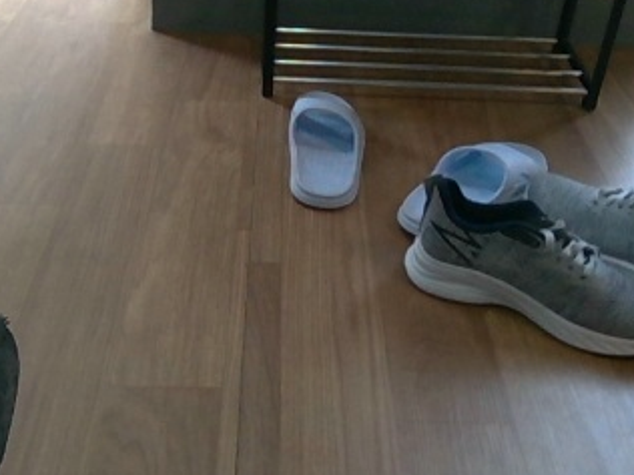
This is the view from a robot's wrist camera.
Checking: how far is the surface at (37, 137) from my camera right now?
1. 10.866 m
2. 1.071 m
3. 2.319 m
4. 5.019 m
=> 2
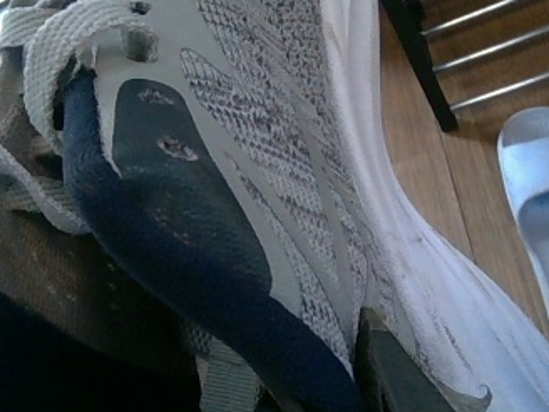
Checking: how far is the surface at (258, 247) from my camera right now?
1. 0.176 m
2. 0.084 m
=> 2
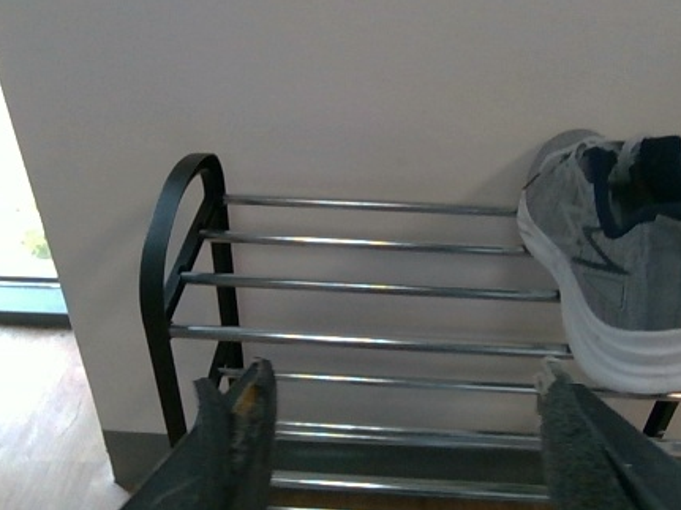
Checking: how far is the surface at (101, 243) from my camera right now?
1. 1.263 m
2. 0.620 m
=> 2
